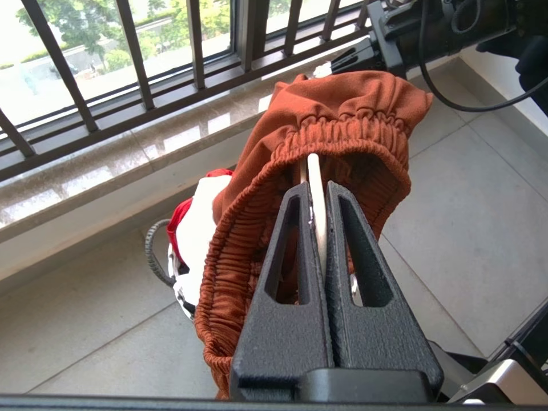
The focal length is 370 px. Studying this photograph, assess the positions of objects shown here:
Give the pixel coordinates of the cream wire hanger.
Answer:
(314, 189)

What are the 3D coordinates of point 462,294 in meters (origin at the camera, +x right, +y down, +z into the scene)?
(0.542, 0.257, 1.042)

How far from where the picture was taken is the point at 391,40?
389 millimetres

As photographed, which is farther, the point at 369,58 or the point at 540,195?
the point at 540,195

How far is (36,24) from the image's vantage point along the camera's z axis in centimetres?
60.5

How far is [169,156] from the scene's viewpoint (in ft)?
2.90

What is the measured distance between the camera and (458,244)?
111.9cm

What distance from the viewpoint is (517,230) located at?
3.819 feet

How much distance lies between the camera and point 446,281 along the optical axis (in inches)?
41.63

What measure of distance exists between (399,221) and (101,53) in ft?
2.98

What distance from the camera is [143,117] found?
33.33 inches

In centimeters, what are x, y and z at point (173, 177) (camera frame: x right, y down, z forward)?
(-25.8, -7.0, 96.1)

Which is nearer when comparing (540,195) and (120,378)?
(120,378)

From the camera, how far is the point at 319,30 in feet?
3.26

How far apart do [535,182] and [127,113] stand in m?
1.32

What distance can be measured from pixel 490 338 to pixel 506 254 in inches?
11.03

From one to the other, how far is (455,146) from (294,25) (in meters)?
0.76

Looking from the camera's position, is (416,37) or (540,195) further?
(540,195)
